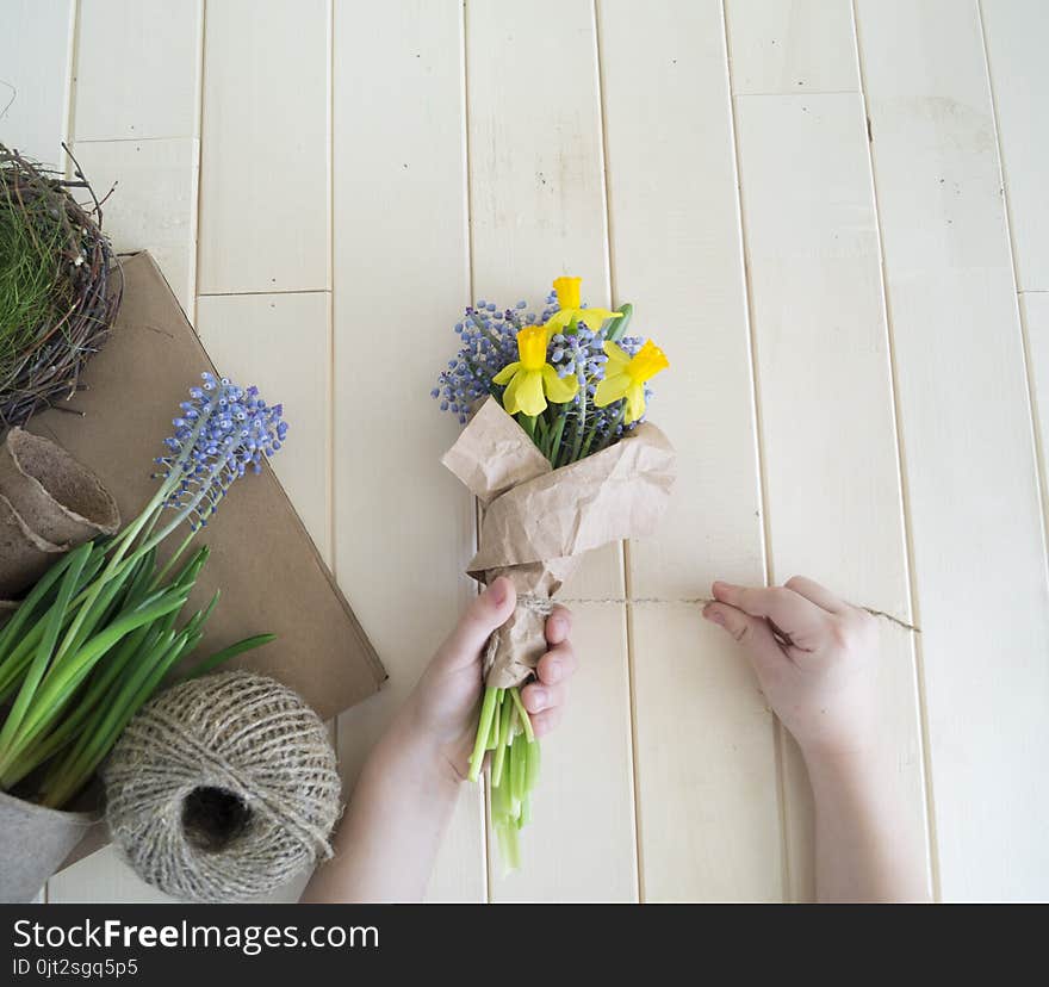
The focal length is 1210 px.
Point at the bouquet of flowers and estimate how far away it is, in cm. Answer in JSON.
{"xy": [546, 488], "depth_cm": 51.5}
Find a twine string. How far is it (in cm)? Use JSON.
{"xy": [235, 764], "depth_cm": 47.3}
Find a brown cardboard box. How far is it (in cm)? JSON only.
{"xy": [242, 521], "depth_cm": 56.4}
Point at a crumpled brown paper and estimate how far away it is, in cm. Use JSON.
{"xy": [551, 517], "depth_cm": 51.5}
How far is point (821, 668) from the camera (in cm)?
53.2
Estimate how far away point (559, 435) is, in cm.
53.1
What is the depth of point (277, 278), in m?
0.593
